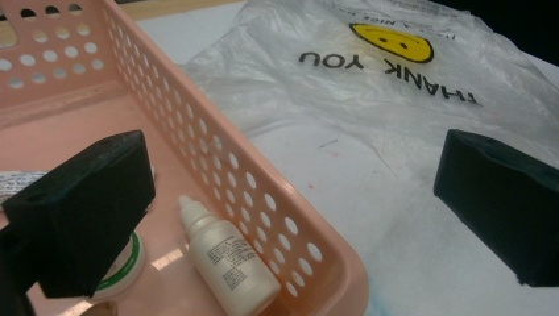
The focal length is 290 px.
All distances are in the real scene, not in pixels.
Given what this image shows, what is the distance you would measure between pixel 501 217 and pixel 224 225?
13.3cm

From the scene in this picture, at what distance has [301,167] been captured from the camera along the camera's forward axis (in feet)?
0.769

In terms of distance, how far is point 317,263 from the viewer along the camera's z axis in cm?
12.3

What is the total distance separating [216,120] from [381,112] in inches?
8.14

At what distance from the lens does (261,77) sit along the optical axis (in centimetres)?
30.4

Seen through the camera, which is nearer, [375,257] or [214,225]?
[214,225]

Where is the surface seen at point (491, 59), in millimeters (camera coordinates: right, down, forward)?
(300, -138, 399)

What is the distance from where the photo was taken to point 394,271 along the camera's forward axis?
18.9 centimetres

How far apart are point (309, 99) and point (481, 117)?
0.198 meters

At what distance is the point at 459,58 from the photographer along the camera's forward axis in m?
0.401

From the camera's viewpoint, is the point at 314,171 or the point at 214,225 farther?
the point at 314,171

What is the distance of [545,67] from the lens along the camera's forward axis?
0.403 m

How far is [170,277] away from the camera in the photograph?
0.169m

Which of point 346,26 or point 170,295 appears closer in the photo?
point 170,295

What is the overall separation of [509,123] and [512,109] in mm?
30

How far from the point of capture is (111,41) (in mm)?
240

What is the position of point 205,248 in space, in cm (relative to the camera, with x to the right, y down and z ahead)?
(-4.0, 5.0, 15.6)
